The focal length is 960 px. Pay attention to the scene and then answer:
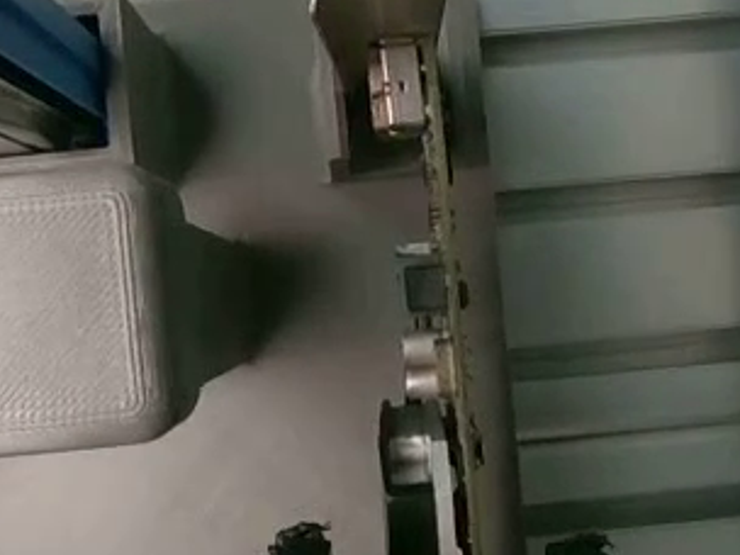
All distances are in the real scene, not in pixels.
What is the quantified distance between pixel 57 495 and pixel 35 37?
0.121m

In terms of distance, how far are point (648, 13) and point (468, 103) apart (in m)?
0.052

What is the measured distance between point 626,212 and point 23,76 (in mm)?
147

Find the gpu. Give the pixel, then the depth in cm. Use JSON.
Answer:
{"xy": [463, 298], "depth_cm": 16.0}

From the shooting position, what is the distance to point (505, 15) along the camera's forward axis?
241 mm

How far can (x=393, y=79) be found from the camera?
15.7cm

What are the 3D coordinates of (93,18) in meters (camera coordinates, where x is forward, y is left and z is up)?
(0.199, 0.057, 0.054)

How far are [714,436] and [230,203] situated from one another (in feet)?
0.441

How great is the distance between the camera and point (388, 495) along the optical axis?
163 millimetres

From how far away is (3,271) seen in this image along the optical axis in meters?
0.096

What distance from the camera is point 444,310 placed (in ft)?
0.528

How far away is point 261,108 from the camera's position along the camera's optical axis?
0.238m

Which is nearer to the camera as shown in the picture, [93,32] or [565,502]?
[93,32]

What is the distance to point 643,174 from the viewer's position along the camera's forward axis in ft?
0.787

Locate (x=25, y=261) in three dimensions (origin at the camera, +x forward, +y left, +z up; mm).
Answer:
(96, 34, 2)

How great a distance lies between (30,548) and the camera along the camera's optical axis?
23.4cm

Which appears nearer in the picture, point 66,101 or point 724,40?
point 66,101
